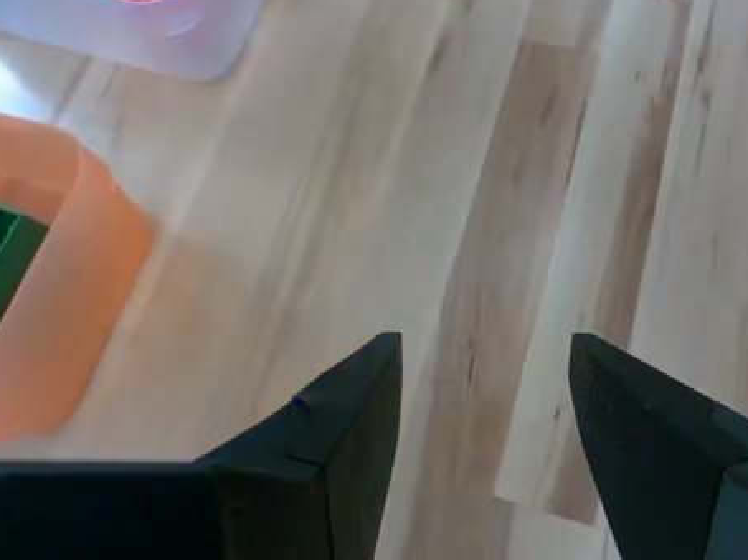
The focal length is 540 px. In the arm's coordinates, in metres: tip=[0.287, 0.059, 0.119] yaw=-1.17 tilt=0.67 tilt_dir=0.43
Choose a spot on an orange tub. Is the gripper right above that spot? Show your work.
Orange tub: at (56, 296)
Spot straight below the gripper: (476, 406)
Gap right in the image ≈ -0.160 m
Gap up in the image ≈ 0.036 m
Image right, in the arm's axes = (cos(yaw), sin(yaw)) = (cos(-1.17), sin(-1.17)) = (0.390, -0.921)
Image up, in the arm's axes = (-sin(yaw), cos(yaw)) = (0.921, 0.390)
Move = gap right × image right + gap up × image up = -0.160 × (0.390, -0.921) + 0.036 × (0.921, 0.390) = (-0.029, 0.161) m
Goal = tip + move = (0.287, 0.059) + (-0.029, 0.161) = (0.258, 0.220) m
Distance to move = √((-0.029)² + 0.161²) = 0.164 m
Lined up (within 0.02 m)? 0.164 ≥ 0.02, so no
